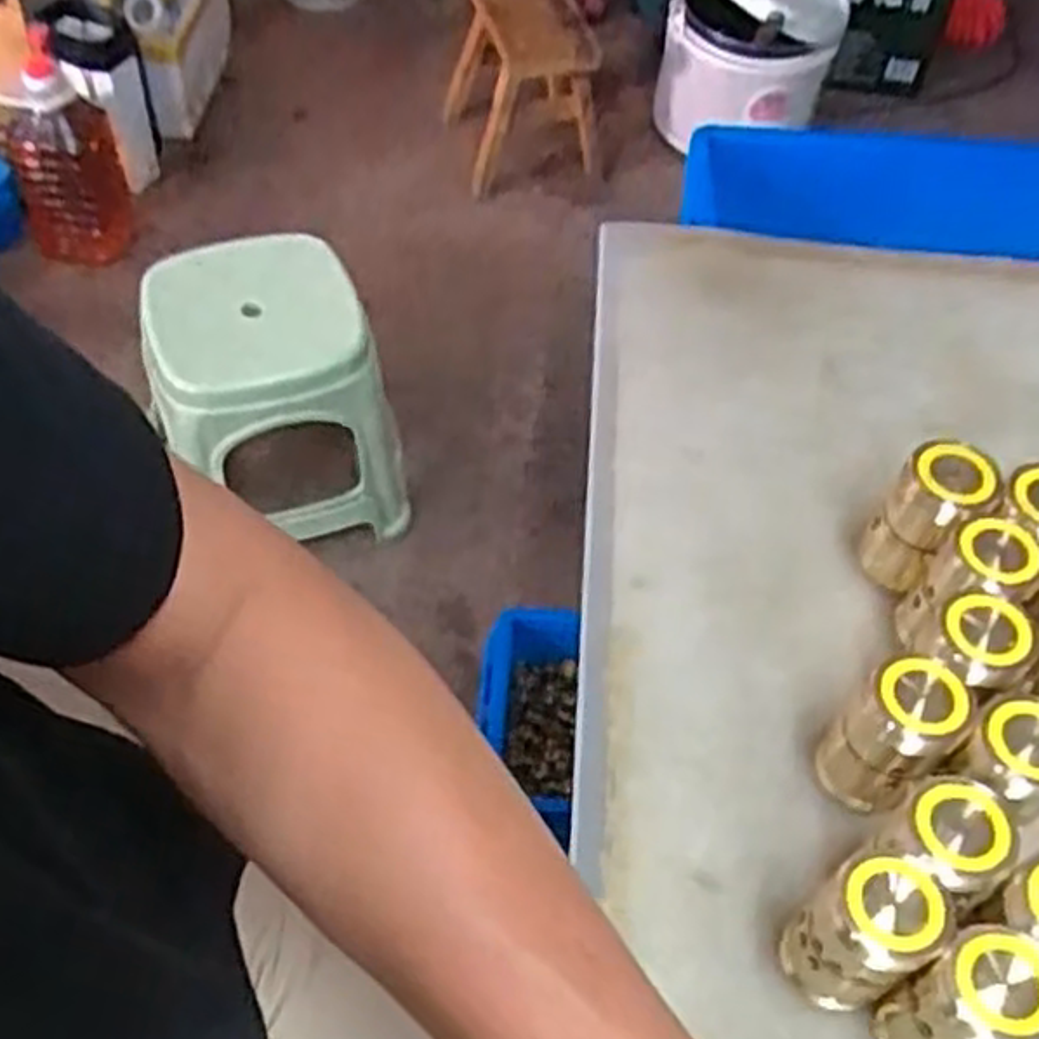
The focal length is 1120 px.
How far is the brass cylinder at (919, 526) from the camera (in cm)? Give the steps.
Edge pixels: (984, 452), (865, 575)
Physical span ~ 7.4 cm
Span in pixels = sqrt((984 - 865)**2 + (575 - 452)**2) = 171 px
Depth = focal length * physical span / span in pixels = 1120 * 7.4 / 171 = 48.5 cm
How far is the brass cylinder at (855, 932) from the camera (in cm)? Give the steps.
Edge pixels: (790, 983), (933, 876)
Physical span ~ 6.1 cm
Span in pixels = sqrt((933 - 790)**2 + (983 - 876)**2) = 179 px
Depth = focal length * physical span / span in pixels = 1120 * 6.1 / 179 = 38.2 cm
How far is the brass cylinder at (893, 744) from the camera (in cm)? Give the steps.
Edge pixels: (949, 668), (833, 800)
Physical span ~ 6.7 cm
Span in pixels = sqrt((949 - 833)**2 + (800 - 668)**2) = 176 px
Depth = focal length * physical span / span in pixels = 1120 * 6.7 / 176 = 42.6 cm
